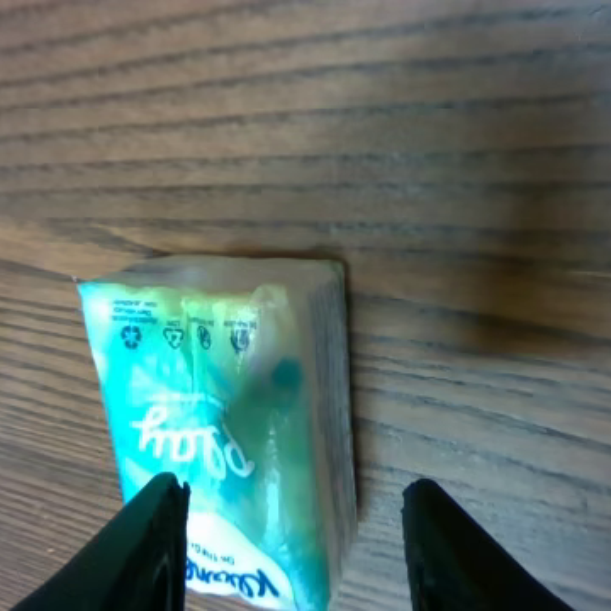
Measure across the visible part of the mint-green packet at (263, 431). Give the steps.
Actual span ~ 5.0 cm
Edges: (114, 440), (347, 427)
Span in the image = sqrt((347 - 114)**2 + (440 - 427)**2) = 233 px
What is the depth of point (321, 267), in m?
0.116
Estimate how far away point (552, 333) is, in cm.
11.0
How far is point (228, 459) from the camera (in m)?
0.107
